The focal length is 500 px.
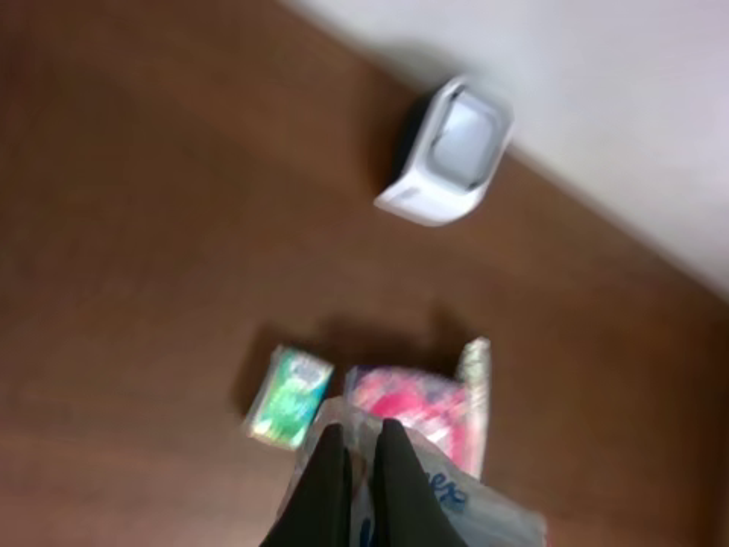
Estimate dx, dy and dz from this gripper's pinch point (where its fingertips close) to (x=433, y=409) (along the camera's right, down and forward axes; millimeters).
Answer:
(69, 101, 394)

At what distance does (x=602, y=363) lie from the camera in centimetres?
72.2

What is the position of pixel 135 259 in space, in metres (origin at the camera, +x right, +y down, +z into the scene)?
(-0.189, -0.012, 0.408)

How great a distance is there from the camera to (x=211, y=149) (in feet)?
1.454

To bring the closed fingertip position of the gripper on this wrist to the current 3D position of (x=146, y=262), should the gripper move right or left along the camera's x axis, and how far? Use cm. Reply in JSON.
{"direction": "left", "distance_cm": 18.2}

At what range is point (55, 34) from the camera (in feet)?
1.259

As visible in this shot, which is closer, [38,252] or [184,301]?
[38,252]

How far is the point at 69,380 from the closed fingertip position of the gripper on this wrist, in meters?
0.369

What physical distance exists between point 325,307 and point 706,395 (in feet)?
2.582

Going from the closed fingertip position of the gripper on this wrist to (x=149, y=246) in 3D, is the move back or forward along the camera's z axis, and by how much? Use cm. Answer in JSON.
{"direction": "forward", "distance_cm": 31.9}

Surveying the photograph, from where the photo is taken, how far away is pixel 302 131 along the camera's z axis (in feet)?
1.604

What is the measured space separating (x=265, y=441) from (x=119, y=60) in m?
0.354

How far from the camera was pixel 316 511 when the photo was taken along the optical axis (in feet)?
0.210

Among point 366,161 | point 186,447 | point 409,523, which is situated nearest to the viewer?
point 409,523

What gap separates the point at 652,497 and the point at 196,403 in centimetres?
74.6

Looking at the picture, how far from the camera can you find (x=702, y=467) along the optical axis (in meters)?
0.865

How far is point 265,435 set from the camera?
43.6cm

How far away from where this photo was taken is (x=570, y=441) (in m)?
0.680

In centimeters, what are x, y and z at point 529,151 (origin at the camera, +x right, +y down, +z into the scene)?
(20.4, -15.1, 60.7)

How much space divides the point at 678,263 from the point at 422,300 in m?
0.527

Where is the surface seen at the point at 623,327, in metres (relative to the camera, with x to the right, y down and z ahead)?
(0.400, 0.083, 0.754)

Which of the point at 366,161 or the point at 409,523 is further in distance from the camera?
the point at 366,161

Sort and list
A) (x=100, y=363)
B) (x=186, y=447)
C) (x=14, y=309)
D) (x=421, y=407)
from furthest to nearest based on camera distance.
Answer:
(x=421, y=407) → (x=186, y=447) → (x=100, y=363) → (x=14, y=309)

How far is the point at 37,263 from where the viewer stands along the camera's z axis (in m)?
0.373

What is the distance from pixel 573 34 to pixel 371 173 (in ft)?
0.743

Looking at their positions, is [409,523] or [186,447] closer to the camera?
[409,523]

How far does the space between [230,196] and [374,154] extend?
16.6cm
